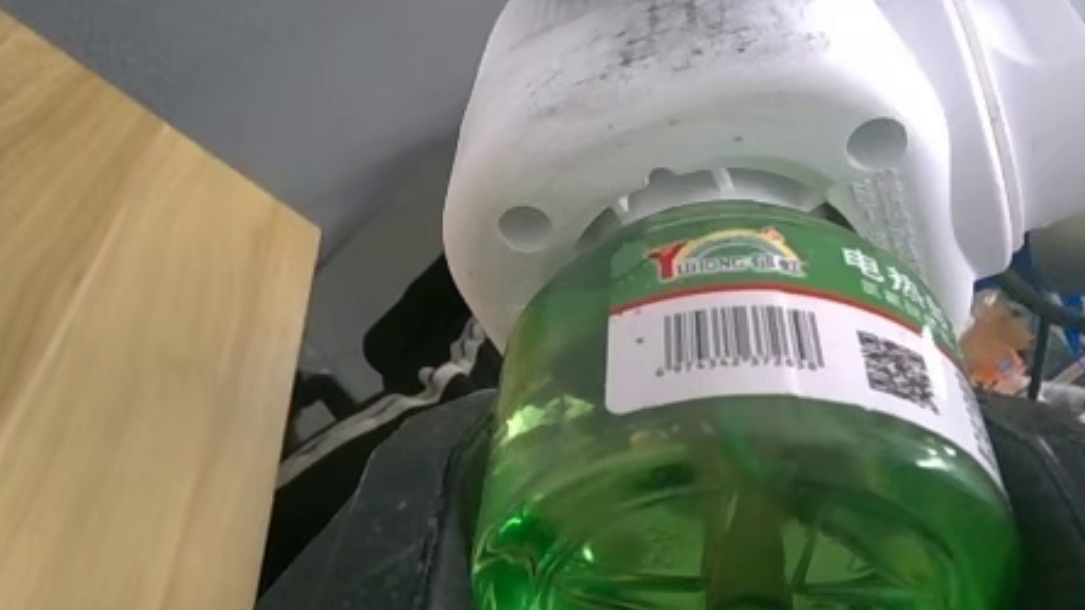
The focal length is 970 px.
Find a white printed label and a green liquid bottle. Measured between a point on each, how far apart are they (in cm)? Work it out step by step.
White printed label: at (709, 343), depth ≈ 6.7 cm
Green liquid bottle: at (748, 531), depth ≈ 6.9 cm
Offset in the image plane ≈ 1.4 cm
Depth offset = 6.9 - 6.7 = 0.2 cm
Distance = √(offset in the image plane² + depth offset²) = √(1.4² + 0.2²) = 1.4 cm
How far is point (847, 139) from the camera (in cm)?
8.9
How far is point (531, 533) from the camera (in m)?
0.07
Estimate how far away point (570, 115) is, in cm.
8.9
